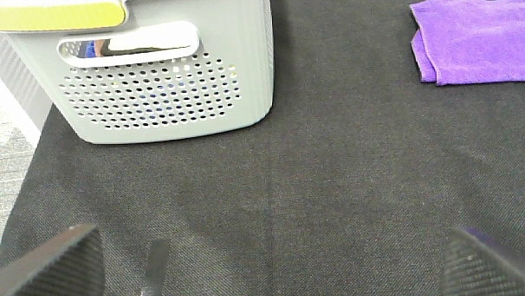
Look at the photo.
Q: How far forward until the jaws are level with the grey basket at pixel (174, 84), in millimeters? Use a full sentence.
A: The approach depth from the fingertips to the grey basket at pixel (174, 84) is about 308 millimeters.
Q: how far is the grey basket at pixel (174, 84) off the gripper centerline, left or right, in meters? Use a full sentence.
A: The lateral offset of the grey basket at pixel (174, 84) from the gripper fingertips is 0.094 meters left.
